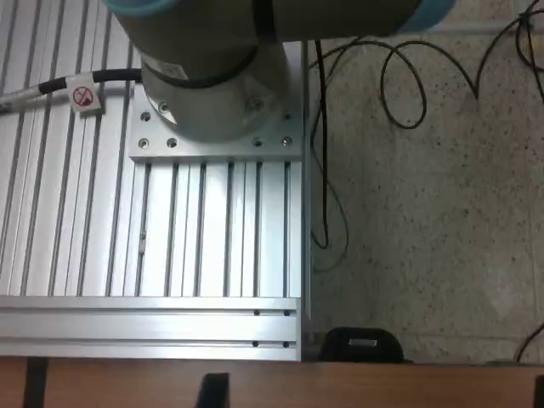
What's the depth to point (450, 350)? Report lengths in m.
In this image, the depth of point (450, 350) is roughly 1.223 metres.

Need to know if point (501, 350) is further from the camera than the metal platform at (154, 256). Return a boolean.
true

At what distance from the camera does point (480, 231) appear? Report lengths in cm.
Point (480, 231) appears at a camera distance of 128.8 centimetres.

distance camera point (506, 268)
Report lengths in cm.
Measured from the camera, point (506, 268) is 125.9 centimetres away.

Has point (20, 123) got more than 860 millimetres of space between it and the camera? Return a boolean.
false

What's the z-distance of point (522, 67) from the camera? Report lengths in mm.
Relative to the camera, point (522, 67) sits at a depth of 1389 millimetres.

